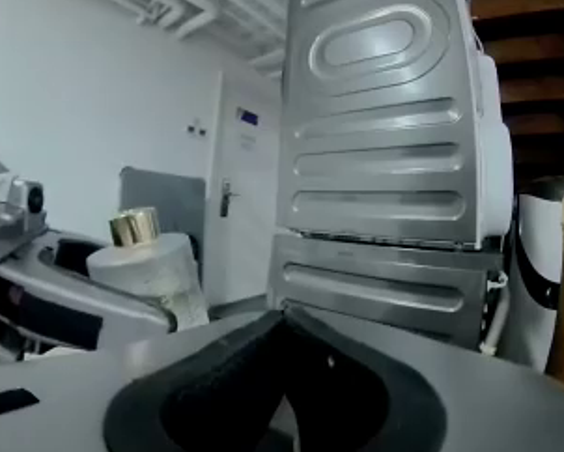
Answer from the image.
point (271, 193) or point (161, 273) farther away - point (271, 193)
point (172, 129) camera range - 1.91 meters
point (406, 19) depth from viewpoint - 0.49 meters
